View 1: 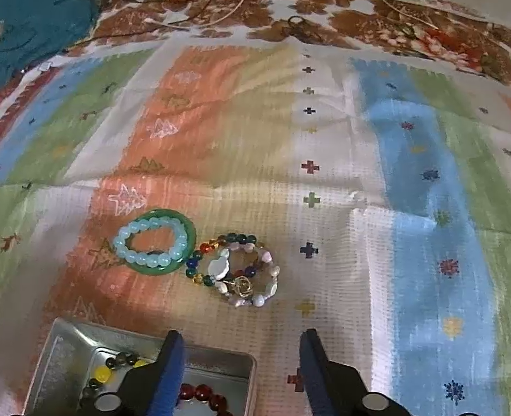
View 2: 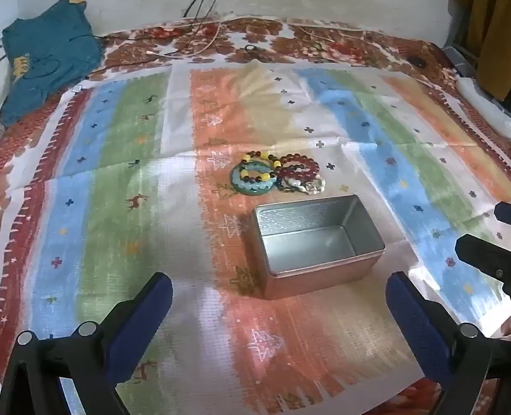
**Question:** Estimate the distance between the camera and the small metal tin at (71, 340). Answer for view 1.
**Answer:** 7.7 inches

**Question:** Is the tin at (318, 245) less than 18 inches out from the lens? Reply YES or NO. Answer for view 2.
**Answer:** YES

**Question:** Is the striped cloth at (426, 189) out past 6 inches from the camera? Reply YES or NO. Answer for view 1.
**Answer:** YES

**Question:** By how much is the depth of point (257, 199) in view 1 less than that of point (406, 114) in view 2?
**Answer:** 11.5 inches

